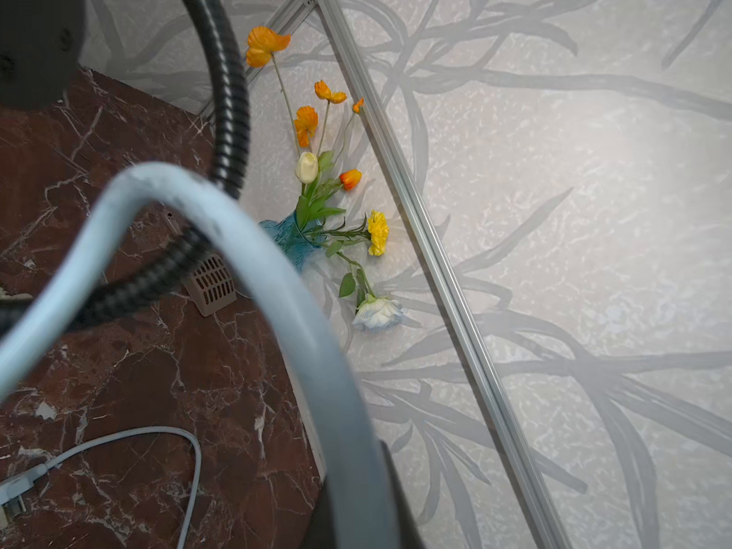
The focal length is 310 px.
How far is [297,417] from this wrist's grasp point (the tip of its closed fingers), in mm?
600

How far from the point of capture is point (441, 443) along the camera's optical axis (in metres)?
0.551

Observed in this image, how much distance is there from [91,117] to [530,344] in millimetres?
811

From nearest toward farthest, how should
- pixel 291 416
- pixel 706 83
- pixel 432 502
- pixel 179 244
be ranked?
pixel 179 244
pixel 706 83
pixel 432 502
pixel 291 416

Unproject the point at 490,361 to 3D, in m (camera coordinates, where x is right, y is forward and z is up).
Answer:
(0.195, 0.491, -0.127)

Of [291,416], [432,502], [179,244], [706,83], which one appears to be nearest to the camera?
[179,244]

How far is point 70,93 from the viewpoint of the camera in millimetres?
508

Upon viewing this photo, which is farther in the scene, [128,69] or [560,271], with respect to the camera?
[128,69]

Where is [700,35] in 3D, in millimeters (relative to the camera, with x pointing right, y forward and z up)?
(402, 383, 268)

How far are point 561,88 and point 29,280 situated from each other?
0.752 m

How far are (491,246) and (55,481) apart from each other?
626mm

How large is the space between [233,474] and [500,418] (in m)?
0.427

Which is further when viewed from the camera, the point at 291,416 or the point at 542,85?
the point at 291,416

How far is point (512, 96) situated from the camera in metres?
0.479

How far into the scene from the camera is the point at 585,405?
17.74 inches

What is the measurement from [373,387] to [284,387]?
186 millimetres

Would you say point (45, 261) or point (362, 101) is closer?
point (45, 261)

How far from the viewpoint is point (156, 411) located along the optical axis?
433 millimetres

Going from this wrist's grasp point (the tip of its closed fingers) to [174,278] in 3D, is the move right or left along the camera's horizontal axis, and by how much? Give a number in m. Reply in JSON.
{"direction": "left", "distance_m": 0.052}

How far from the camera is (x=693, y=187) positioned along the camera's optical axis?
390 millimetres

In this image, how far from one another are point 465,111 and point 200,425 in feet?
2.076

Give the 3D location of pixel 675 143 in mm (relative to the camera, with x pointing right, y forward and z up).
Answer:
(387, 397, 153)

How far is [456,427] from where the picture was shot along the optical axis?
53.9 centimetres

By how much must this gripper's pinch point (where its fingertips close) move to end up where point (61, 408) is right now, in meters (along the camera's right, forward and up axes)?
(-0.360, 0.261, -0.097)

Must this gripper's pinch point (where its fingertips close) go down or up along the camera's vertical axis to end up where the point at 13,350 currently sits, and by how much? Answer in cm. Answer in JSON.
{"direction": "up", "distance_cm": 3.7}

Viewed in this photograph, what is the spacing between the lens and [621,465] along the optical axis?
17.04 inches

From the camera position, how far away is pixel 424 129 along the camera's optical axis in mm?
544
